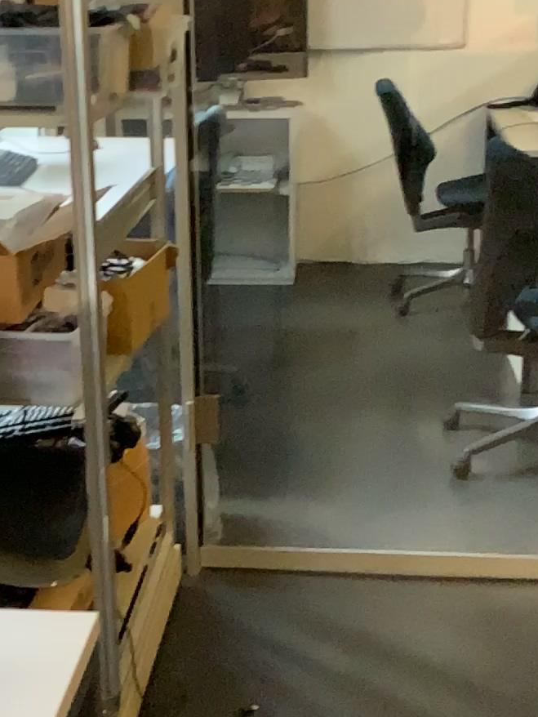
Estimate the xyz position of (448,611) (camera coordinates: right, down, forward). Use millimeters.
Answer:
(417, 588, 3042)

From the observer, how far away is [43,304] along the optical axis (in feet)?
7.90

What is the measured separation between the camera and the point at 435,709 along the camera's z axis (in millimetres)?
2643

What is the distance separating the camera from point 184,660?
2831mm

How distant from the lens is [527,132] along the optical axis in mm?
3372

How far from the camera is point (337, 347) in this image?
4.94 metres

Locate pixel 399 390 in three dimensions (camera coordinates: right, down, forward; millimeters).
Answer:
(437, 107, 4390)

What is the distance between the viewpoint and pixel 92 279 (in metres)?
2.45

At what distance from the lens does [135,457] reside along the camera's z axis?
2.97 m

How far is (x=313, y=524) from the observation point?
3.37 m

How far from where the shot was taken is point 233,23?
2856 millimetres

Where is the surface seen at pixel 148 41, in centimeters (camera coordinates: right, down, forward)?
(-23, -61, 248)
